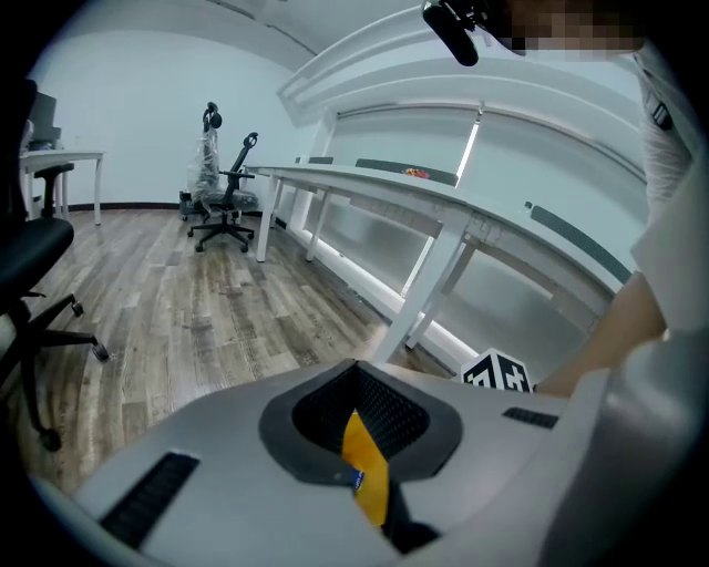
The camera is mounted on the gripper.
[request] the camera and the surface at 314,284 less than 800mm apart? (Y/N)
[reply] N.
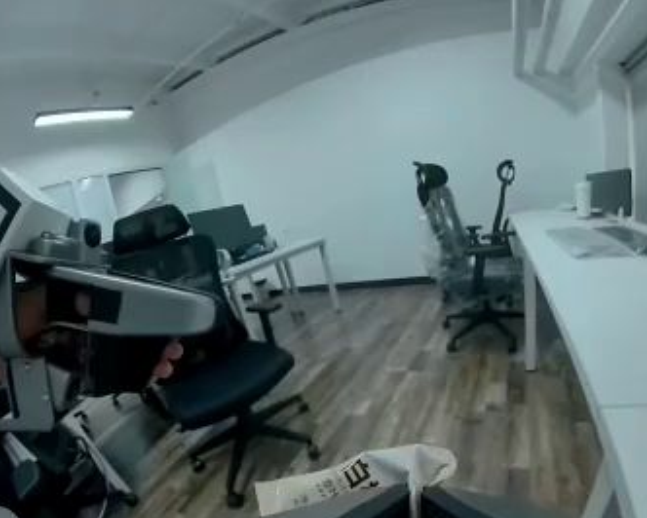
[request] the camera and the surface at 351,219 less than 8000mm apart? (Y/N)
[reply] Y.
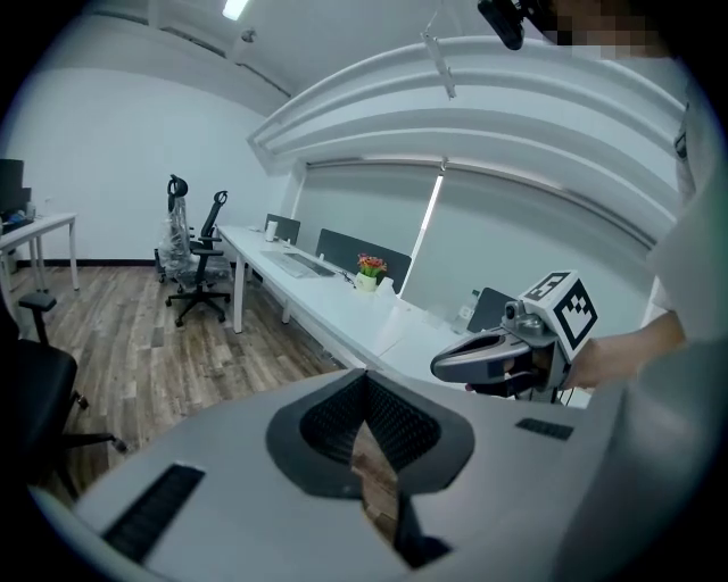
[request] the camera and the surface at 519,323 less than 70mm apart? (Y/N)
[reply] N.
